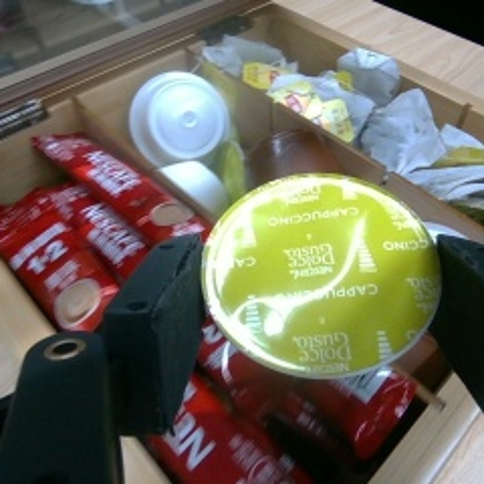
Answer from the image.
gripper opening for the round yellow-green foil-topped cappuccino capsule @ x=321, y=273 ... 0.05 meters
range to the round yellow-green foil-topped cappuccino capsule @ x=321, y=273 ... 0.09 meters
